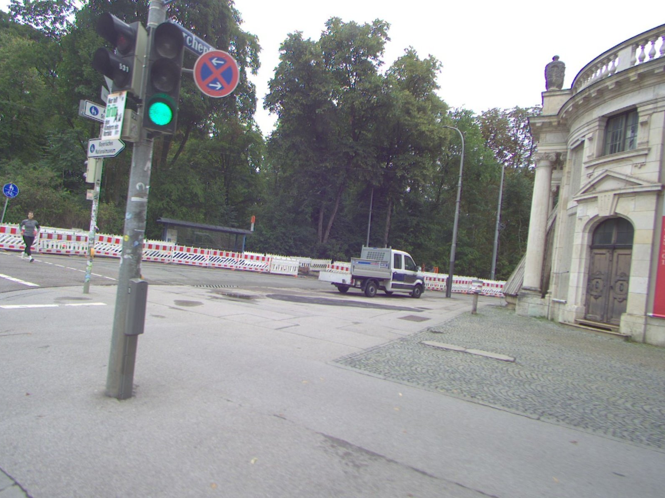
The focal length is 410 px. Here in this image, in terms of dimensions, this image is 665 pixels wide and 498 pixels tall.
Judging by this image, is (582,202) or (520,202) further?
(520,202)

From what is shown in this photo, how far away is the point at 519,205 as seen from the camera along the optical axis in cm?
4321

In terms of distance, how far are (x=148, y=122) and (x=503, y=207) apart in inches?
1782

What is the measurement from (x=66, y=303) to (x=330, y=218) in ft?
103

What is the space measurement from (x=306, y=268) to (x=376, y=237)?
1081 cm

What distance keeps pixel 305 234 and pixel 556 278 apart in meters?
23.9

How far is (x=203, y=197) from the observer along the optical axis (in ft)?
103

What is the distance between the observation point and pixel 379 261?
19.6 metres

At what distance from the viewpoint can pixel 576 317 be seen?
1306 centimetres

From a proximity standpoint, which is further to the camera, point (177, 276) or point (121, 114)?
point (177, 276)

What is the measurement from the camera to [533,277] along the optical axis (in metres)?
15.8

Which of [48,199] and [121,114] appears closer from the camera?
[121,114]

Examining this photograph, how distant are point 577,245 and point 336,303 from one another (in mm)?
7806

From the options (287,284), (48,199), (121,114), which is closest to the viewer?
(121,114)

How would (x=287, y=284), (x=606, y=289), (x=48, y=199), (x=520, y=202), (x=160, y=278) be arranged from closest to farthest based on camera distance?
(x=606, y=289), (x=160, y=278), (x=287, y=284), (x=48, y=199), (x=520, y=202)

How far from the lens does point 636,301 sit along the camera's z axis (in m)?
11.4

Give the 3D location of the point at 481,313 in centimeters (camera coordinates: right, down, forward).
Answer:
(529, 223, 1499)

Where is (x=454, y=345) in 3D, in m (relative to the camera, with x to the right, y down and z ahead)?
(2.38, 1.84, 8.15)

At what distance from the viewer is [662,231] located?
36.7 feet

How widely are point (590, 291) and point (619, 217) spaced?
228 centimetres

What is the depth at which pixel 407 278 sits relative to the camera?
20817 millimetres

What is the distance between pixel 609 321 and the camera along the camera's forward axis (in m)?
12.3

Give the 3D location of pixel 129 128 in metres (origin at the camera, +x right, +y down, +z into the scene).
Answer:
(-1.75, -1.00, 3.46)
